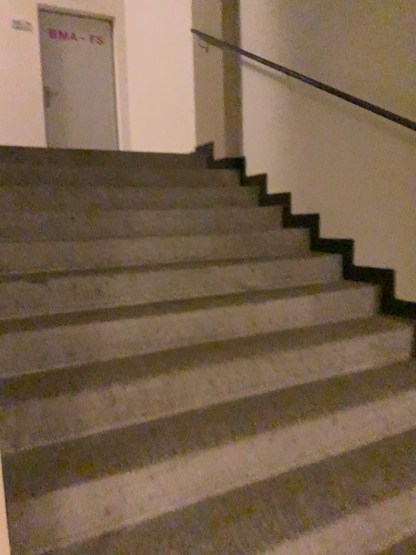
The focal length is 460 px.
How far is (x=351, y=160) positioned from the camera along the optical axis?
2736 millimetres

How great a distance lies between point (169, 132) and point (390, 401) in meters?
3.67

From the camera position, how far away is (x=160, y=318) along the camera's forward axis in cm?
207

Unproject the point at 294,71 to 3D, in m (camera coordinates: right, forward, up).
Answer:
(0.60, 3.15, 1.36)

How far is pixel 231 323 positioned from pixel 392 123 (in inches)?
53.6

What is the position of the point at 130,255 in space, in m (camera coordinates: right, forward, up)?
(-0.42, 2.54, 0.09)

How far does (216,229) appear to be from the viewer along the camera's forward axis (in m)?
2.97

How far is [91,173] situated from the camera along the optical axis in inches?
129

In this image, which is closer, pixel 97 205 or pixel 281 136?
pixel 97 205

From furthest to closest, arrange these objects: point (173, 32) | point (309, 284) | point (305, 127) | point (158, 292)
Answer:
point (173, 32), point (305, 127), point (309, 284), point (158, 292)

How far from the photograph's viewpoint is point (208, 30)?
3.80m

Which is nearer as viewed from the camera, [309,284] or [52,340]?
[52,340]

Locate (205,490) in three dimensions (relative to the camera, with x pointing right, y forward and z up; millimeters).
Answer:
(-4, 1431, -675)

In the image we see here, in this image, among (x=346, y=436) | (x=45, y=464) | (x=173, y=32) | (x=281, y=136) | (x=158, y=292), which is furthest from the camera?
(x=173, y=32)

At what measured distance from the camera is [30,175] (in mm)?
2996

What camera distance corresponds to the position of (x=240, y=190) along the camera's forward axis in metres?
3.60

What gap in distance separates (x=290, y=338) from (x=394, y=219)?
0.91 metres

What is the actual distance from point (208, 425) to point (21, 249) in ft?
4.47

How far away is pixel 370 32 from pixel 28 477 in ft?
8.65

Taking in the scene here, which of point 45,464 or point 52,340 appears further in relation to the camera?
point 52,340

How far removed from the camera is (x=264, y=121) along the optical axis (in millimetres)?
3535

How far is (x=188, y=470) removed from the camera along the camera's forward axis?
1.47 m

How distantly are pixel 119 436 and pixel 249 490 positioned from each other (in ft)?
1.49
